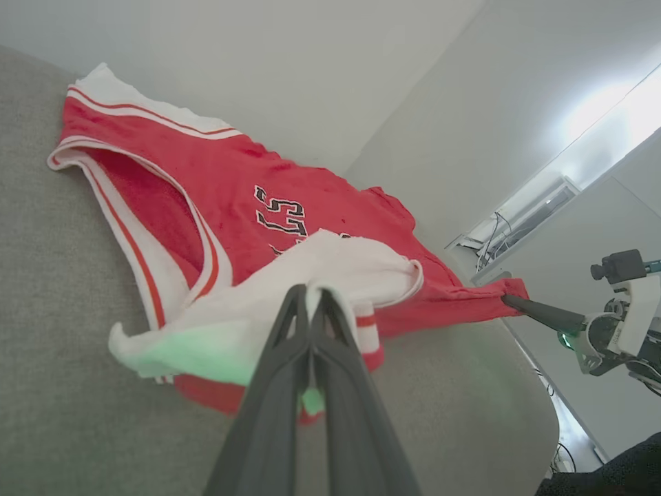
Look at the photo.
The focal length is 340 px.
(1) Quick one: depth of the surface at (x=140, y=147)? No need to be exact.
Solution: 26 centimeters
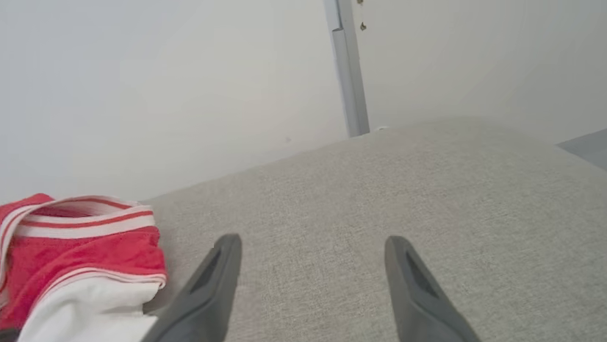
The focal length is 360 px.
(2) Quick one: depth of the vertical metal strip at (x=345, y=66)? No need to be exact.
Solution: 58 centimeters
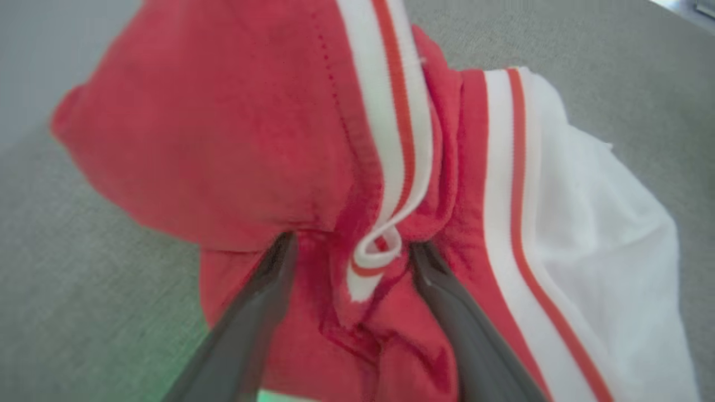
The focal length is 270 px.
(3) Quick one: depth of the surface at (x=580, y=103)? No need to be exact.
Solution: 17 centimeters
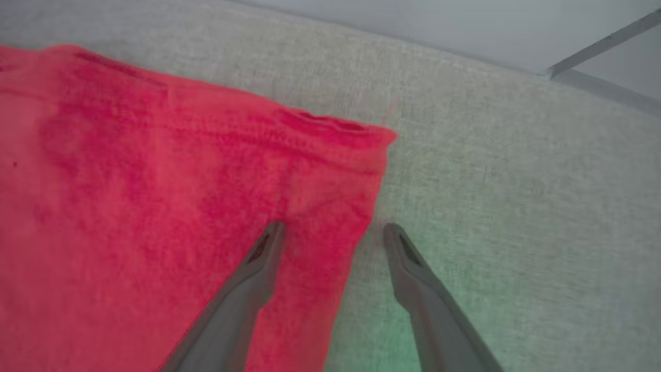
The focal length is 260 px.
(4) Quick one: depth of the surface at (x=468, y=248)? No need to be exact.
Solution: 12 centimeters
